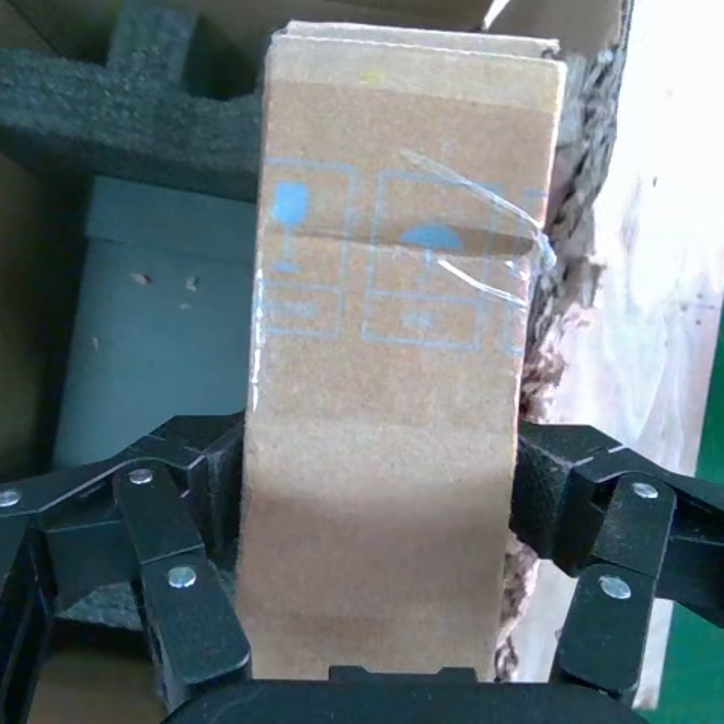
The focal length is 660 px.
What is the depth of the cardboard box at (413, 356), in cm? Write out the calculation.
Physical size: about 4.9 cm
Opposite edges: (252, 348), (520, 362)
Size in pixels = sqrt((520 - 252)^2 + (362 - 348)^2) = 268 px
Depth = focal length * physical size / size in pixels = 660 * 4.9 / 268 = 12.1 cm
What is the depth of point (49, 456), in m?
0.460
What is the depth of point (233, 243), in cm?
41.9
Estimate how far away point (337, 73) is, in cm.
11.2
